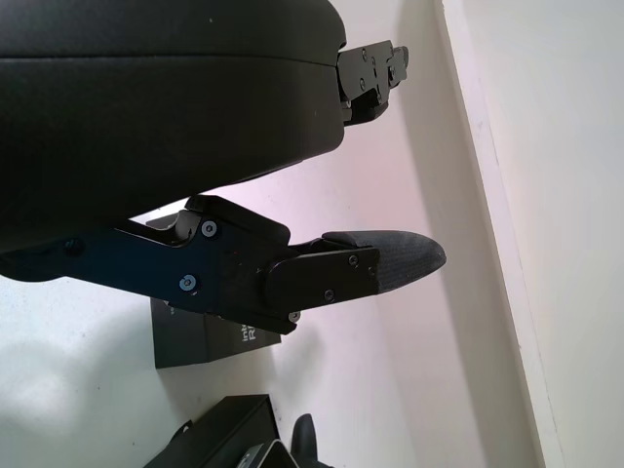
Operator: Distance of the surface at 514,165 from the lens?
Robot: 46 centimeters
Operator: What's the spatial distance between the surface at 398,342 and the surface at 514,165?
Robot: 27 centimeters
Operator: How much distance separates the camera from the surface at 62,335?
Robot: 16 centimeters
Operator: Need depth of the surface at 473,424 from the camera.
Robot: 49 centimeters
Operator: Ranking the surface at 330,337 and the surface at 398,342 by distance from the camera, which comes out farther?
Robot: the surface at 398,342
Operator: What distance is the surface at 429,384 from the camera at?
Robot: 51 centimeters
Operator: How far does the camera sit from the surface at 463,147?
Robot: 47 centimeters
